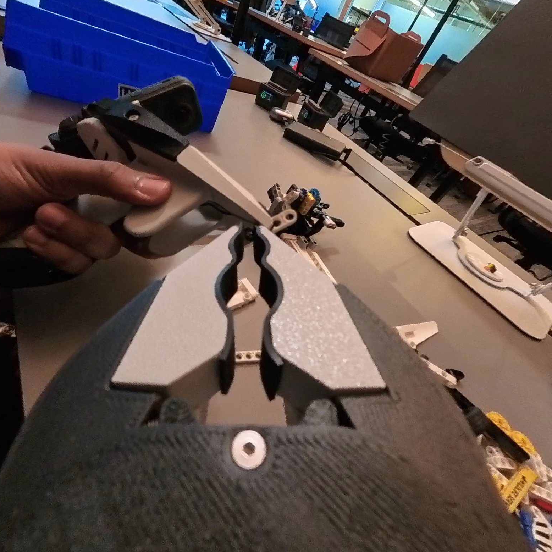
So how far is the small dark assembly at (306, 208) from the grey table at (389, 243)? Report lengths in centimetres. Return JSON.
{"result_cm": 18.8}
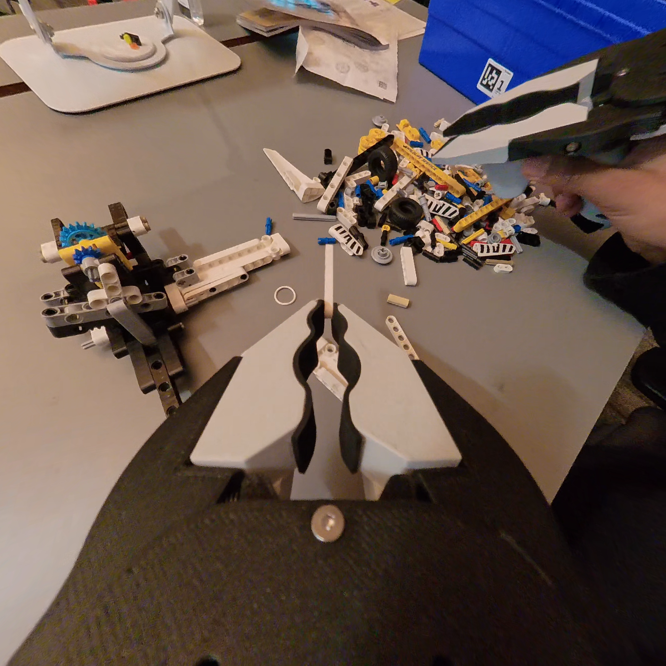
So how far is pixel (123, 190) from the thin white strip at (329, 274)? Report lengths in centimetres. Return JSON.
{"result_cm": 22.4}
